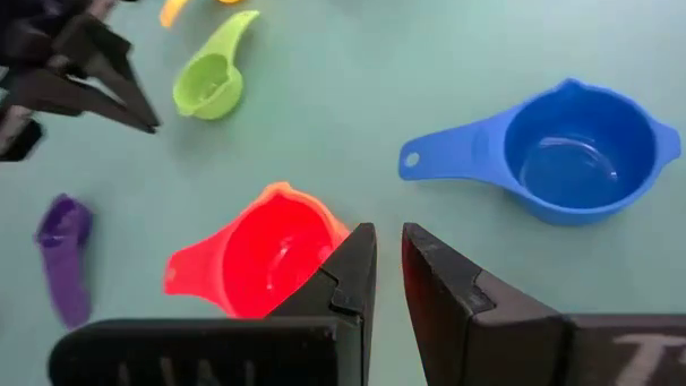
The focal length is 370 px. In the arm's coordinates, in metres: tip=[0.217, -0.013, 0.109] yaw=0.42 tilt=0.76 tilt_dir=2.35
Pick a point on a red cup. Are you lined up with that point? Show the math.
Red cup: at (266, 256)
Going straight down, the gripper lands at: (442, 278)
Gap right in the picture ≈ -0.105 m
Gap up in the picture ≈ 0.015 m
Picture right, in the arm's axes = (cos(yaw), sin(yaw)) = (cos(0.42), sin(0.42)) = (0.913, 0.408)
Picture up, in the arm's axes = (-sin(yaw), cos(yaw)) = (-0.408, 0.913)
Move = gap right × picture right + gap up × picture up = -0.105 × (0.913, 0.408) + 0.015 × (-0.408, 0.913) = (-0.102, -0.029) m
Target = tip + move = (0.217, -0.013) + (-0.102, -0.029) = (0.115, -0.042) m
Distance to move = √((-0.102)² + (-0.029)²) = 0.106 m
Lined up (within 0.02 m)? 0.106 ≥ 0.02, so no
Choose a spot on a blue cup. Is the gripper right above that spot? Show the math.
Blue cup: at (577, 148)
Going straight down, the gripper lands at: (442, 278)
Gap right in the picture ≈ 0.082 m
Gap up in the picture ≈ 0.072 m
Picture right, in the arm's axes = (cos(yaw), sin(yaw)) = (cos(0.42), sin(0.42)) = (0.913, 0.408)
Picture up, in the arm's axes = (-sin(yaw), cos(yaw)) = (-0.408, 0.913)
Move = gap right × picture right + gap up × picture up = 0.082 × (0.913, 0.408) + 0.072 × (-0.408, 0.913) = (0.045, 0.099) m
Target = tip + move = (0.217, -0.013) + (0.045, 0.099) = (0.262, 0.086) m
Distance to move = √(0.045² + 0.099²) = 0.109 m
Lined up (within 0.02 m)? 0.109 ≥ 0.02, so no
